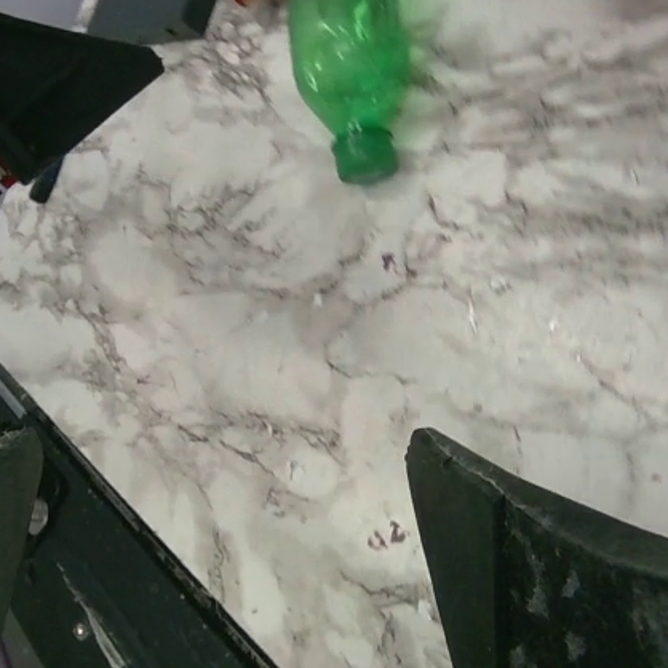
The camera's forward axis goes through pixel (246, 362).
Operator: Camera-frame coordinates of the green bottle (x right, y down, z forward), in mm?
Robot: (51, -160, 308)
